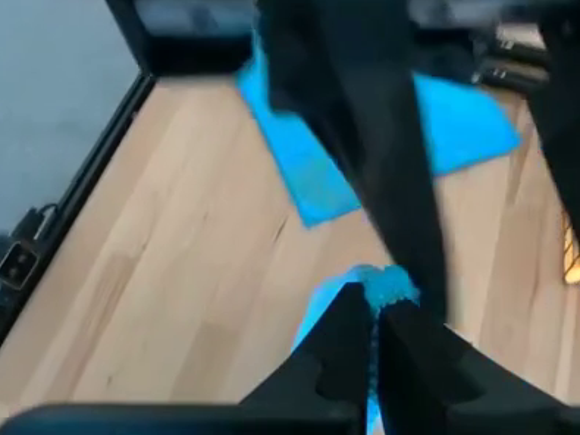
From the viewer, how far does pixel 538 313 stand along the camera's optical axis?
495mm

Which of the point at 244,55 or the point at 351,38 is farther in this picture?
the point at 244,55

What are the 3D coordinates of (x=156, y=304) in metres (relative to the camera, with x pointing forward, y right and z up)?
(0.514, -0.143, -0.094)

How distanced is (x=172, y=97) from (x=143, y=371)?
0.353 m

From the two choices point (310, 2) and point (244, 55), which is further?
point (244, 55)

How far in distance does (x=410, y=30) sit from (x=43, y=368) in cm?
51.4

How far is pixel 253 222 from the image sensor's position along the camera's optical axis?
55.6 centimetres

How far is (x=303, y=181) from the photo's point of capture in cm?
57.3

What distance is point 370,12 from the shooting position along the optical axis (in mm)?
99

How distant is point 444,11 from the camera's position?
0.129 metres

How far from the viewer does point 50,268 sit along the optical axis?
0.539 meters

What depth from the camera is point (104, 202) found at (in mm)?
575

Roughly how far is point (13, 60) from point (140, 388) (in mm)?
1763

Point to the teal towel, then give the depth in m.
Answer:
(376, 282), 0.104 m

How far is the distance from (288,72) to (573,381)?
19.08 inches

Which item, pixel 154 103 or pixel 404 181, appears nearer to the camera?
pixel 404 181

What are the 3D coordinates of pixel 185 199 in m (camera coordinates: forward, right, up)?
(0.572, -0.123, 0.022)

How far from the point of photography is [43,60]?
5.925ft
